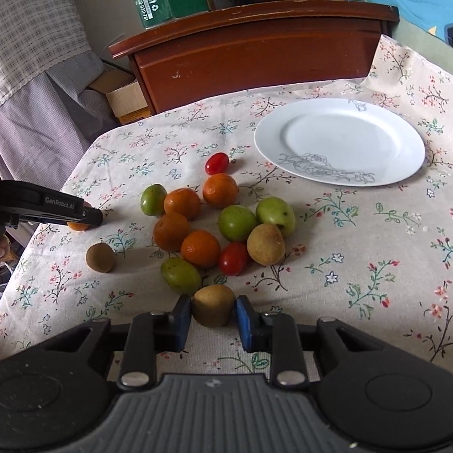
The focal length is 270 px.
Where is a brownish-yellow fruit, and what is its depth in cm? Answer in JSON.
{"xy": [212, 304], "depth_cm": 13.8}
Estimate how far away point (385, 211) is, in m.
0.193
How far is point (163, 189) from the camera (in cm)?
26.1
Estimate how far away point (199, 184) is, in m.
0.277
